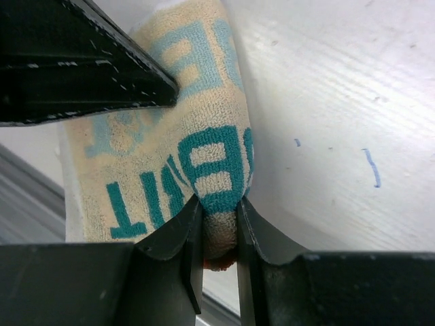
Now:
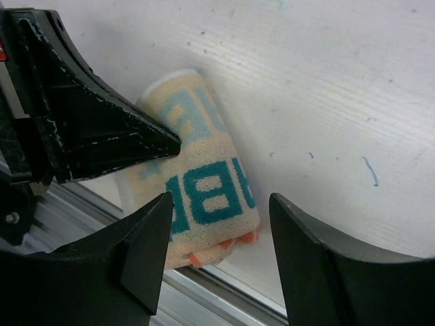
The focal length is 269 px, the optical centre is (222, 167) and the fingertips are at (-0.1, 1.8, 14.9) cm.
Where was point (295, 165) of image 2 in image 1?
[276, 153]
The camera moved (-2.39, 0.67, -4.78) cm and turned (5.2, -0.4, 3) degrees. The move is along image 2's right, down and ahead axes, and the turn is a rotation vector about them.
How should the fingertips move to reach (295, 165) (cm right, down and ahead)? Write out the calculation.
Match in image 1: (276, 153)
Lens distortion: small
Without the rotation = (276, 153) rotated by (-5.2, 0.4, -3) degrees = (278, 175)
Parallax in x = 278 - 295 = -17 px
Pixels from centre = 278 - 222 = 56 px
Depth = (focal length * move right - pixels from centre * move ahead) / parallax = (269 * (-2.39) - 56 * (-4.78)) / (-17) = (-642.91 - (-267.68)) / (-17) = -375.23 / (-17) = 22.1 cm
Right of the camera = (x - centre x) * depth / focal length = (295 - 222) * 22.1 / 269 = 6.0 cm
Down from the camera = (y - centre y) * depth / focal length = (165 - 167) * 22.1 / 269 = -0.2 cm
Offset = (right, down, depth) - fingertips = (6.0, -0.2, 22.1) - (-0.1, 1.8, 14.9) = (6.1, -2.0, 7.2) cm
Between the fingers? no
